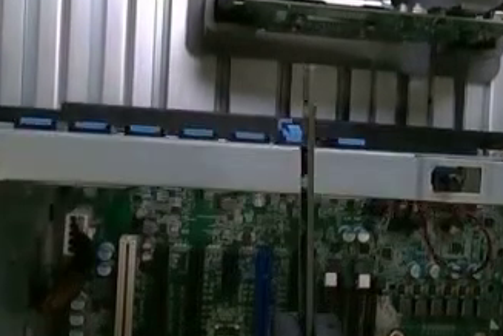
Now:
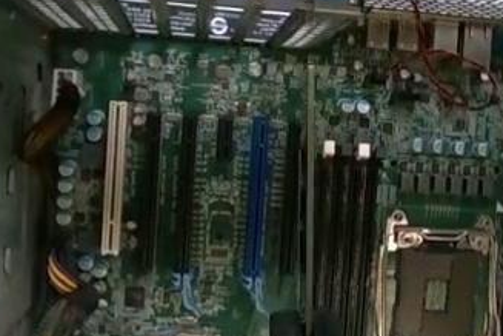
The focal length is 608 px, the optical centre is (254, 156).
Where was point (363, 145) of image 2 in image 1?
[364, 276]
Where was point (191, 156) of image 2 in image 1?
[198, 285]
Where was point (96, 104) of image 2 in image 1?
[106, 237]
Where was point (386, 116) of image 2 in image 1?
[385, 242]
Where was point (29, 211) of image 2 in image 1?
out of view
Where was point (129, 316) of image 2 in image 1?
out of view
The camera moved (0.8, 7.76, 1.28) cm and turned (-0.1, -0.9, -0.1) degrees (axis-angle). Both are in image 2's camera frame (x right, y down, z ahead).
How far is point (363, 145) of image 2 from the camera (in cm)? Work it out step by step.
Match in image 1: (364, 276)
Lens distortion: small
Corrected for the turn = (364, 276) rotated by (0.1, 0.9, 0.1) degrees = (374, 275)
Parallax in y = 275 - 145 = 130 px
Pixels from centre = 275 - 156 = 119 px
Depth = (focal length * move down - pixels from centre * move ahead) / parallax = (608 * 7.76 - 119 * 1.28) / 130 = (4718.08 - 152.32) / 130 = 4565.76 / 130 = 35.1 cm
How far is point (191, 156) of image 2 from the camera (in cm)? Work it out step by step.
Match in image 1: (198, 285)
Lens distortion: small
Corrected for the turn = (198, 285) rotated by (0.1, 0.9, 0.1) degrees = (207, 284)
Parallax in y = 284 - 156 = 128 px
Pixels from centre = 284 - 156 = 128 px
Depth = (focal length * move down - pixels from centre * move ahead) / parallax = (608 * 7.76 - 128 * 1.28) / 128 = (4718.08 - 163.84) / 128 = 4554.24 / 128 = 35.6 cm
